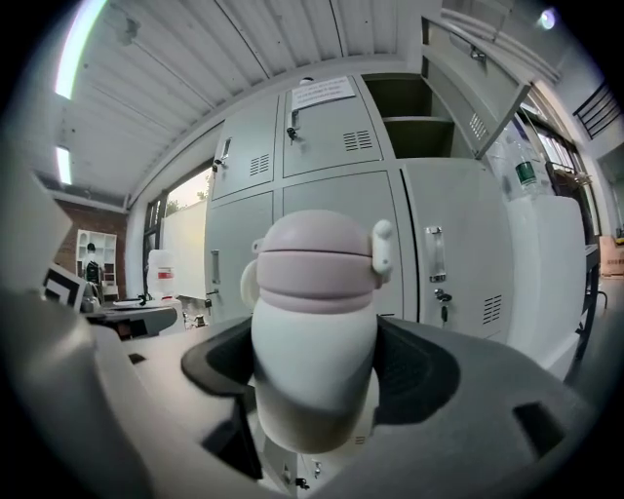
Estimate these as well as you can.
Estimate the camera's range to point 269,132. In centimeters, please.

40.4 cm.

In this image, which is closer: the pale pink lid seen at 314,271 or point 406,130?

The pale pink lid seen at 314,271.

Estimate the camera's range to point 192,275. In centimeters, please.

149.8 cm.

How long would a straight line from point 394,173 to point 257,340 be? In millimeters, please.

377 mm.

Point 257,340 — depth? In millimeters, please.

61 mm.

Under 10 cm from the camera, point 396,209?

No.

